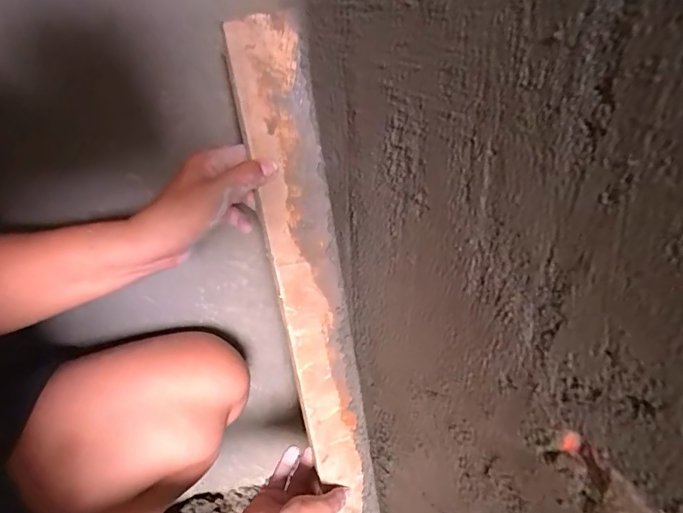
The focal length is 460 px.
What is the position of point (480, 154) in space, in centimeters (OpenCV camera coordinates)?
(7.2, -5.2, 25.1)

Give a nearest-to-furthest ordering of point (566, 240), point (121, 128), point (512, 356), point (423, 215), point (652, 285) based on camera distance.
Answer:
point (652, 285) < point (566, 240) < point (512, 356) < point (423, 215) < point (121, 128)

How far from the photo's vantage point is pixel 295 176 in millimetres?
414

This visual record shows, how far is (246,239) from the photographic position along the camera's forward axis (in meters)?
0.54

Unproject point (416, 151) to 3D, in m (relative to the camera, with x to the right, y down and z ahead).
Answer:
(0.049, -0.069, 0.314)

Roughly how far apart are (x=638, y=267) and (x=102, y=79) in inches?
18.23

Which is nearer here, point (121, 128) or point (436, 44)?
point (436, 44)

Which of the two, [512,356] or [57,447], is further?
[57,447]

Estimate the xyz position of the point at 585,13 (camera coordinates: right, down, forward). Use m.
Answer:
(0.085, -0.085, 0.176)

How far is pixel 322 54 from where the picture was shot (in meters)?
0.45

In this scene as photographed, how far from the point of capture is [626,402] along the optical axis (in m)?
0.19

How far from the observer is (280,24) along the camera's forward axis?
1.270ft

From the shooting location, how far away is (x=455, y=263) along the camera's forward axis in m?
0.29

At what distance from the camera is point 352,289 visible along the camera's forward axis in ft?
1.63

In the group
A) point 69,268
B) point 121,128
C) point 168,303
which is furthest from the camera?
point 168,303

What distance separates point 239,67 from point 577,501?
0.38m

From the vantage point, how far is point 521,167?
0.23m

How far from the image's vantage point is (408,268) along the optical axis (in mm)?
360

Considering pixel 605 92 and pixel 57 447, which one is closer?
pixel 605 92

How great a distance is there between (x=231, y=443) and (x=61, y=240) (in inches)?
16.80

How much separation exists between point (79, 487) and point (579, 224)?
0.44m

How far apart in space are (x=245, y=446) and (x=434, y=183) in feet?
1.75

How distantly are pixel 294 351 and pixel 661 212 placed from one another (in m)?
0.34
